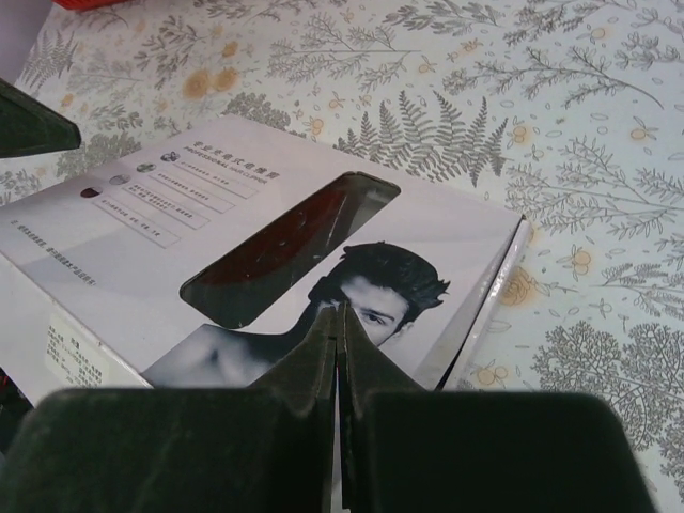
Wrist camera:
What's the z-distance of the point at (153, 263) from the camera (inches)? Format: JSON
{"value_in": 8.4}
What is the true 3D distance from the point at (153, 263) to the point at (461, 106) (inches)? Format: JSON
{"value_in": 10.7}
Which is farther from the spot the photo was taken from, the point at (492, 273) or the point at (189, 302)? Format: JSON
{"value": "point at (492, 273)"}
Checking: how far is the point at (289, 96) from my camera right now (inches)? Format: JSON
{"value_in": 16.7}
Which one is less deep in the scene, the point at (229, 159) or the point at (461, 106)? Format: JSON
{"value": "point at (229, 159)"}
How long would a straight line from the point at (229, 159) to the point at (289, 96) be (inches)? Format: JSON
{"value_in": 6.1}
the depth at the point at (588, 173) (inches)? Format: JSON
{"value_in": 11.8}
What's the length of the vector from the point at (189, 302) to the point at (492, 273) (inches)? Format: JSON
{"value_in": 6.2}
